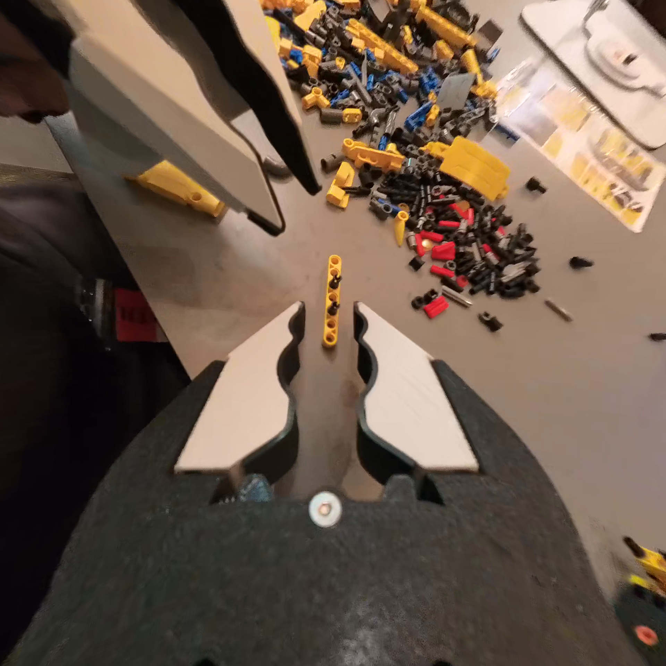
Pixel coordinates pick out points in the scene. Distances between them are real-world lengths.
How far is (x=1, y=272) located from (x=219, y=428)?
0.17 meters

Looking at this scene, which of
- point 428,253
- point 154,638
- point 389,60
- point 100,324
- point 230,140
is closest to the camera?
point 154,638

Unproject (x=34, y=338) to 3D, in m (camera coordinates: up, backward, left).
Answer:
(-0.003, -0.143, 0.153)

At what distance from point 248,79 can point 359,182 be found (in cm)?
11.0

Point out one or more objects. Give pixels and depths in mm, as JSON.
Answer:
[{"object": "tabletop", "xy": [510, 375], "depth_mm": 180}, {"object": "beam", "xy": [332, 301], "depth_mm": 160}]

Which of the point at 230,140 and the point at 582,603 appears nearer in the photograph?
the point at 582,603

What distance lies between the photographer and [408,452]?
2.61 inches

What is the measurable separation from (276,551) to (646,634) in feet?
0.68

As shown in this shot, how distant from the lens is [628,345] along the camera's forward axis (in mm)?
212

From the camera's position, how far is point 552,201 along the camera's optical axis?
0.24m

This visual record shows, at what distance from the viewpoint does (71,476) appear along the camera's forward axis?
0.470 ft

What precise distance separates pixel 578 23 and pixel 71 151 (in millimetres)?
575

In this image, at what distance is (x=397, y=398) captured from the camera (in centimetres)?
8.1

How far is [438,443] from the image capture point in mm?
68

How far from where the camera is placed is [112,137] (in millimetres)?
97

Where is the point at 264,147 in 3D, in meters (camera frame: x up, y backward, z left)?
(0.125, -0.189, 0.046)

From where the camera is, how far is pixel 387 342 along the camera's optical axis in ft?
0.34

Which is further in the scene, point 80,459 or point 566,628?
point 80,459
